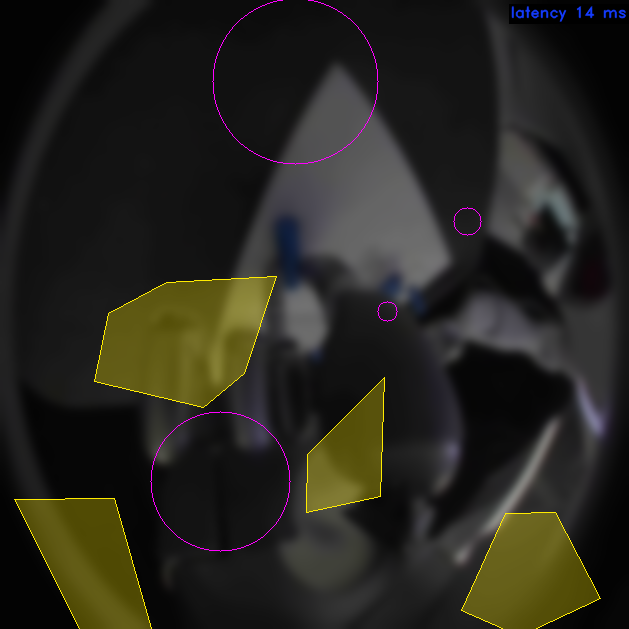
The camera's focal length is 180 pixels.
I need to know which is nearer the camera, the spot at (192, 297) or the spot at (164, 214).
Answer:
The spot at (164, 214).
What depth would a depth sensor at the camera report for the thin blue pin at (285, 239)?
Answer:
Roughly 9.9 centimeters.
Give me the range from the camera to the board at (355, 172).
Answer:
Roughly 9.4 centimeters.
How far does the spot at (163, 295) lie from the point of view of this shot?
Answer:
Roughly 10.9 centimeters.
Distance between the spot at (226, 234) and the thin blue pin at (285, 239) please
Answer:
Roughly 3.8 centimeters.
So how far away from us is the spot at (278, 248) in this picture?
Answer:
Roughly 10.8 centimeters.
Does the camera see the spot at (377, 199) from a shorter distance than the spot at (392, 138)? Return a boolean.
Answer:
False
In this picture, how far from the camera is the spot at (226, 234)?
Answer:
Roughly 9.8 centimeters.
